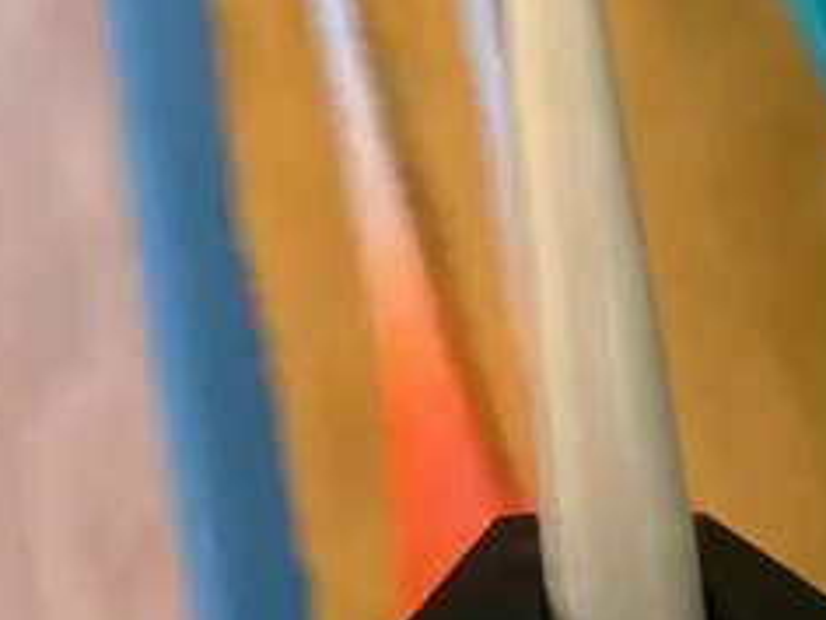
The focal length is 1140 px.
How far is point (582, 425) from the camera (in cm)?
8.4
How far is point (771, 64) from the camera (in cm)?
13.6
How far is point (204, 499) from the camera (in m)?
0.177
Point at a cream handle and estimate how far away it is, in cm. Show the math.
Position in the image: (582, 485)
Endpoints: (536, 418), (672, 410)
Size in pixels = √((672 - 536)² + (418 - 410)²) = 136 px
True size ≈ 1.0 cm
Distance from the camera = focal length · true size / size in pixels = 1140 · 1.0 / 136 = 8.4 cm
